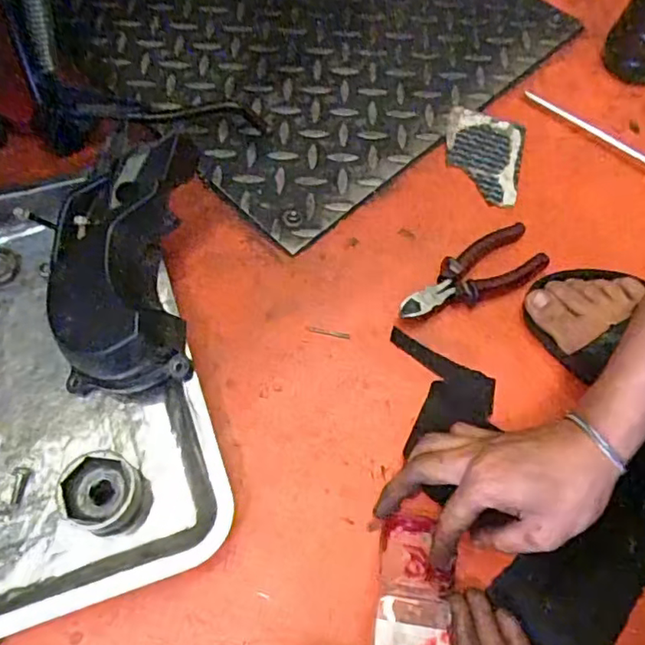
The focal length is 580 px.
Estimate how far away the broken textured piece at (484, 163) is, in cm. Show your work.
Edge pixels: (487, 115), (488, 202)
Physical span across the view ≈ 9.3 cm
Span in pixels = sqrt((488 - 487)^2 + (202 - 115)^2) = 87 px
Depth = focal length * physical span / span in pixels = 580 * 9.3 / 87 = 62.0 cm
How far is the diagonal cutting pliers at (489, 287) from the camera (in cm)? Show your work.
Edge pixels: (407, 319), (542, 253)
Physical span across the view ≈ 13.8 cm
Span in pixels = sqrt((542 - 407)^2 + (319 - 253)^2) = 150 px
Depth = focal length * physical span / span in pixels = 580 * 13.8 / 150 = 53.4 cm
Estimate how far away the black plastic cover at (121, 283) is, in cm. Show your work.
Edge pixels: (136, 149), (128, 399)
Physical span across the view ≈ 19.4 cm
Span in pixels = sqrt((136 - 128)^2 + (399 - 149)^2) = 250 px
Depth = focal length * physical span / span in pixels = 580 * 19.4 / 250 = 45.0 cm
